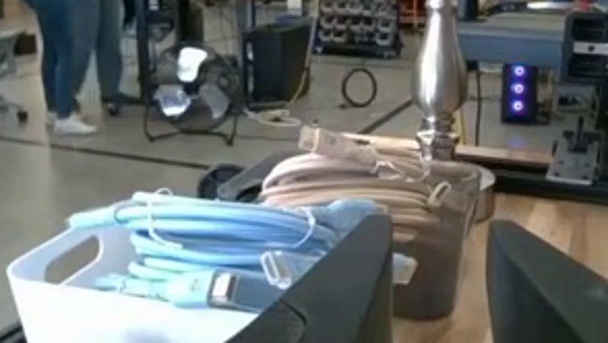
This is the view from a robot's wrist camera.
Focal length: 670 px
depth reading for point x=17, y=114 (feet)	14.1
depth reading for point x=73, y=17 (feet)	12.7
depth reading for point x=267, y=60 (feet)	13.7
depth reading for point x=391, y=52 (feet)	16.1
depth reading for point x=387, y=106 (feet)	12.7
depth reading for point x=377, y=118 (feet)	12.1
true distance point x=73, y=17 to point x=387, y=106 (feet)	6.1
